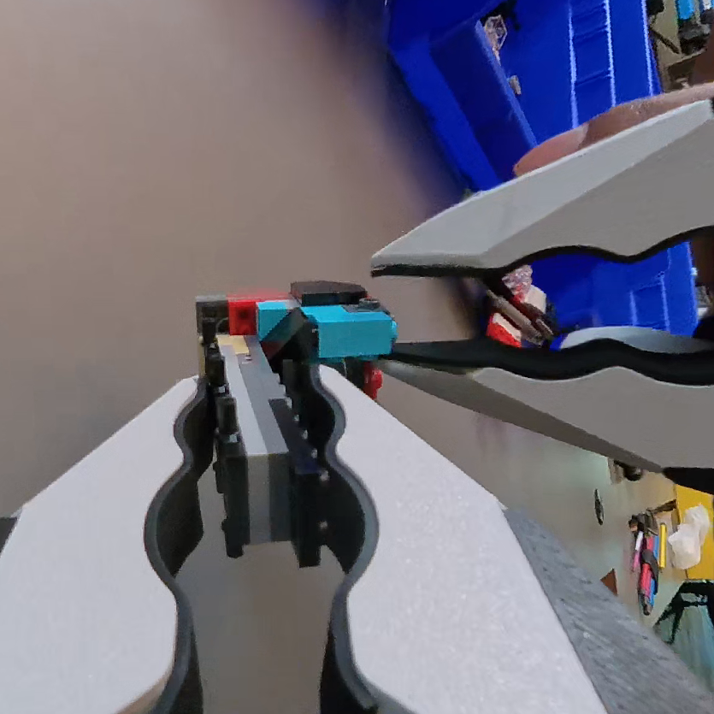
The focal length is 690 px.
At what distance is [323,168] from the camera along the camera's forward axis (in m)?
0.32

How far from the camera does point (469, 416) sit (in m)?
0.42

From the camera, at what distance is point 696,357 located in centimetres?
15.4

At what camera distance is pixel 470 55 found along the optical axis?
0.39m

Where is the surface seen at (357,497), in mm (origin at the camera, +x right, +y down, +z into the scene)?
(-1, 21, 98)

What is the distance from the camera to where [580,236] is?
14.1 centimetres

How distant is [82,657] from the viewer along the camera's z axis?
6.7cm

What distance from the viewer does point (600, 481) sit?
73.3 cm

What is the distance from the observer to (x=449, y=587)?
0.267 feet

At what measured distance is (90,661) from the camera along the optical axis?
0.219ft
